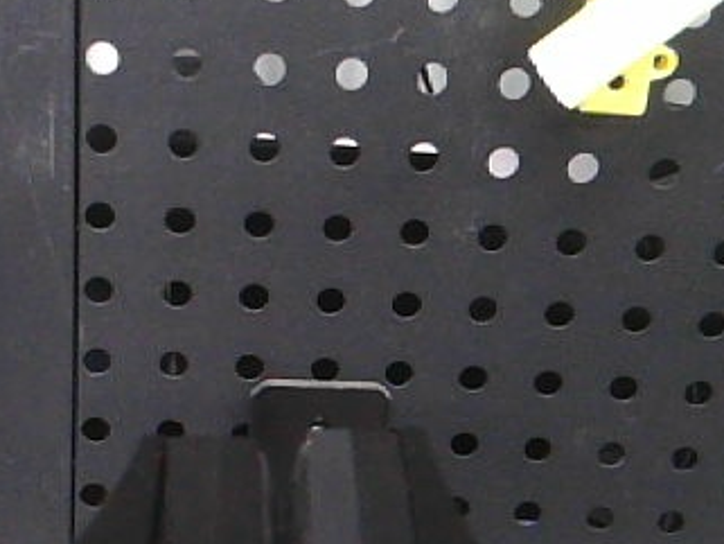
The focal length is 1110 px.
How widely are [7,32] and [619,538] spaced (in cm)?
16.7

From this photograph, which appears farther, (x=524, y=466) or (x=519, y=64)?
(x=524, y=466)

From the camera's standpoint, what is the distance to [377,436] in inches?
4.19

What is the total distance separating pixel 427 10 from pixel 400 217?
41mm

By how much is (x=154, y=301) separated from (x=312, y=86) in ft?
0.177

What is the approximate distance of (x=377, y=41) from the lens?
0.683ft

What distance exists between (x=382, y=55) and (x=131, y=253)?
0.206ft

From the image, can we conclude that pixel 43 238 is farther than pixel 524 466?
No

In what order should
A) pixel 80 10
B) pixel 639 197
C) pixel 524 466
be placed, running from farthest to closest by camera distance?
1. pixel 524 466
2. pixel 639 197
3. pixel 80 10

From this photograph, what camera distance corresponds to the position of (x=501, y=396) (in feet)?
0.778

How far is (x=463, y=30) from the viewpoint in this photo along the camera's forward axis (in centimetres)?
20.9

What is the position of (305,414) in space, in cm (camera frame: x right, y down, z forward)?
(-1.2, 3.0, 23.2)

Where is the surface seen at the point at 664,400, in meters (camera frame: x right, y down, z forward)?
(0.063, 0.027, 0.240)

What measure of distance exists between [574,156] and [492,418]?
0.192 feet

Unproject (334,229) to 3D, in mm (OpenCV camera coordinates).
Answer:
(-5, -9, 225)

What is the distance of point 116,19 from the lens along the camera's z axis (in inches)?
7.94

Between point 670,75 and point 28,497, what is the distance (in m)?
0.156

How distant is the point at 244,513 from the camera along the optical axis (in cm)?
9.4

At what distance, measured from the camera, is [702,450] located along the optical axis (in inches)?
9.65

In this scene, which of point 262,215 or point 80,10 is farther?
point 262,215

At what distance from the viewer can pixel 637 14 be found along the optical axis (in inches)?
7.70

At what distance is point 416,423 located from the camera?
0.238 metres

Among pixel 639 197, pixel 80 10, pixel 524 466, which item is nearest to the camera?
pixel 80 10
